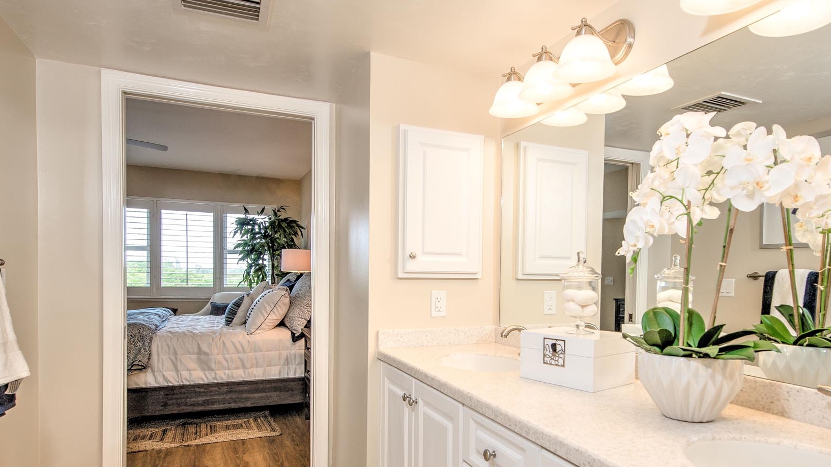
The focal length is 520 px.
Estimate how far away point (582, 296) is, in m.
1.926
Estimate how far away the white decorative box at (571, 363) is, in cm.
153.2
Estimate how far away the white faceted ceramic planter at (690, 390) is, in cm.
115.0
